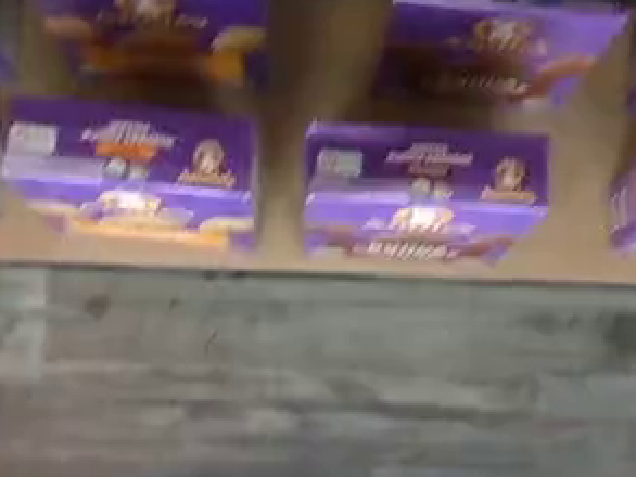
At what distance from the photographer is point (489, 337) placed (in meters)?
0.996

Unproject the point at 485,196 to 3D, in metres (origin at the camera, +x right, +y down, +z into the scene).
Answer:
(0.095, -0.024, 0.739)

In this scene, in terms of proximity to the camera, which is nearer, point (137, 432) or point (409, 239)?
point (409, 239)

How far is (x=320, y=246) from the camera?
88.8 centimetres

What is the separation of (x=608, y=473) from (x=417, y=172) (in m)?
0.365

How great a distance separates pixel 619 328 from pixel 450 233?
25.1 cm

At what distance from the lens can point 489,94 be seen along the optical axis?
918 millimetres

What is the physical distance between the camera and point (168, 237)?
0.882 metres

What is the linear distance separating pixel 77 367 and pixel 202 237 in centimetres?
18.1

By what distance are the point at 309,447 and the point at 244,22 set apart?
0.336m

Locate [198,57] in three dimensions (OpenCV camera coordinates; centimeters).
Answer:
(-7.9, -12.0, 88.4)

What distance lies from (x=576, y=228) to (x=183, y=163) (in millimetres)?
337

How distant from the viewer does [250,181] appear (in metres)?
0.738

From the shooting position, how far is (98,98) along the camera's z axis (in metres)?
0.944

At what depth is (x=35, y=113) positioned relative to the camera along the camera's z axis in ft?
2.420

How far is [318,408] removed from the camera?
0.985m

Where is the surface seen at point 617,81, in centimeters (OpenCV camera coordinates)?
(22.1, -11.6, 96.2)

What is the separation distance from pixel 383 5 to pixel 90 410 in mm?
369

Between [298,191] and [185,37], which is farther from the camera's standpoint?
[298,191]

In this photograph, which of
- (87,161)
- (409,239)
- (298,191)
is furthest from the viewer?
(298,191)

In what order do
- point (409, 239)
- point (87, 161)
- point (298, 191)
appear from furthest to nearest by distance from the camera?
point (298, 191), point (409, 239), point (87, 161)

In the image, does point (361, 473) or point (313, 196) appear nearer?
point (313, 196)

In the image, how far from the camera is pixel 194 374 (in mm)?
987
